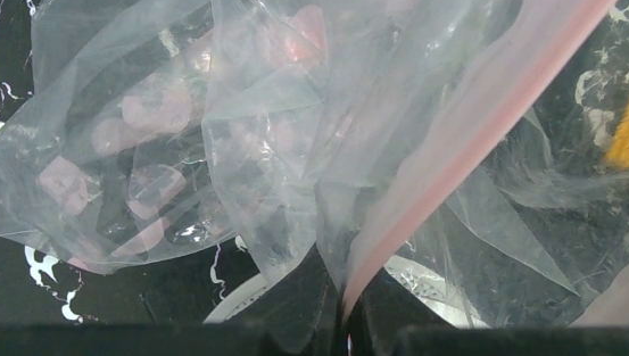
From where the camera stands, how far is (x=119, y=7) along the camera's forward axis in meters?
0.25

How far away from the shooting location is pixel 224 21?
247 millimetres

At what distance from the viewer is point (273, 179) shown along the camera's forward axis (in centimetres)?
25.2

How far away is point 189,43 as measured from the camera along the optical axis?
24.8 cm

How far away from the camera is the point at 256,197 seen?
25.7 cm

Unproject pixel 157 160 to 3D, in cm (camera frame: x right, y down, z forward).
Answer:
(-7.9, -0.9, 25.7)

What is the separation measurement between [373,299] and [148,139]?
0.19 m

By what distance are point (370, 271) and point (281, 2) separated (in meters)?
0.18

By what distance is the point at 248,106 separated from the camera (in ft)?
0.82

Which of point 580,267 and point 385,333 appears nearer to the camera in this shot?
point 385,333

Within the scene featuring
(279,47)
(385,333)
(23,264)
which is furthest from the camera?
(23,264)

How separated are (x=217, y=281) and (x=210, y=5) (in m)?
0.15

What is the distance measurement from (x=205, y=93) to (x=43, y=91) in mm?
80

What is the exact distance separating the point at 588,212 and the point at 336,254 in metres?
0.24

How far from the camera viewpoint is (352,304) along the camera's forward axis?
0.09 meters

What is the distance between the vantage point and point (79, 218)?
26.0cm

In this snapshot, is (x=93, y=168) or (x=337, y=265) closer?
(x=337, y=265)

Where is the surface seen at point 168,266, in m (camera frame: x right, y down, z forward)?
(-0.079, 0.049, 0.275)

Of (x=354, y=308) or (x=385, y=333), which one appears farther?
(x=354, y=308)

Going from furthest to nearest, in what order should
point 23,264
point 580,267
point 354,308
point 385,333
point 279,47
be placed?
1. point 580,267
2. point 23,264
3. point 279,47
4. point 354,308
5. point 385,333

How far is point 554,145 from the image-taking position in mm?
285

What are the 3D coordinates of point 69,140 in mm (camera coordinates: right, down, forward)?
(-121, -19, 253)

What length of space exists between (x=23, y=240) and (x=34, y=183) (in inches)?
1.29
